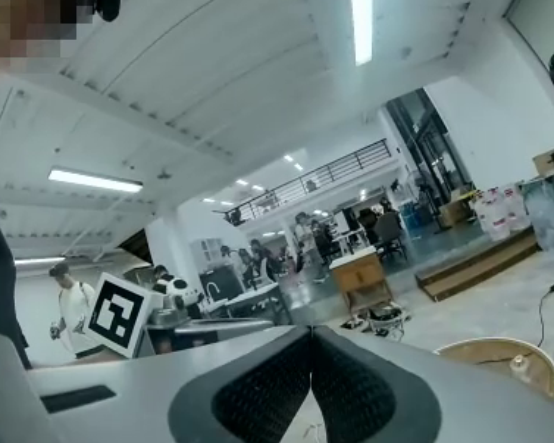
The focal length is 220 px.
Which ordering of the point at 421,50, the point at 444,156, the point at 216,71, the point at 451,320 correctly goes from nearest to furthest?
the point at 451,320 → the point at 216,71 → the point at 421,50 → the point at 444,156

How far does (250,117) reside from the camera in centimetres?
281.0

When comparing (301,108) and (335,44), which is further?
(301,108)

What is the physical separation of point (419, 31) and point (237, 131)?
273.9 cm

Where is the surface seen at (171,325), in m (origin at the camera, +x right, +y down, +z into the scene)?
(-0.100, 0.096, 0.190)

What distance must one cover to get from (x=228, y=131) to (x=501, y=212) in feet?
12.748

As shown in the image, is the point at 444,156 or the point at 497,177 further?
the point at 444,156

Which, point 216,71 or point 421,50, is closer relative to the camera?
point 216,71

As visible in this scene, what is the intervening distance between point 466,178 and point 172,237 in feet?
21.056

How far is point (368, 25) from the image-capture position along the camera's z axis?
53.53 inches

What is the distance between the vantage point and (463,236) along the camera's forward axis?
2.766 metres

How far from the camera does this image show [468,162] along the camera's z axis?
3.211 meters

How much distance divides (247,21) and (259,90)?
0.925 meters

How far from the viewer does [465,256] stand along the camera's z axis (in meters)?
2.218

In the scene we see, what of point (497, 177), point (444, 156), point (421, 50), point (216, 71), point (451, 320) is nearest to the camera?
point (451, 320)

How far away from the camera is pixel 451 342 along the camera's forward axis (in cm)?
125.9

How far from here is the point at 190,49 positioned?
153.8 cm

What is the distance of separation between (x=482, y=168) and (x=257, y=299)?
14.187ft

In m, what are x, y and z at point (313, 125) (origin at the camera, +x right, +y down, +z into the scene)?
(0.528, -1.441, 3.127)

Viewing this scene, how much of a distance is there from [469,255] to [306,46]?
10.207ft

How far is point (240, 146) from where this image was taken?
347.4cm

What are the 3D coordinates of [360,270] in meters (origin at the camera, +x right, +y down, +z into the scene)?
(1.024, 0.607, 2.565)

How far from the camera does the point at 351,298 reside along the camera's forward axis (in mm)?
2903
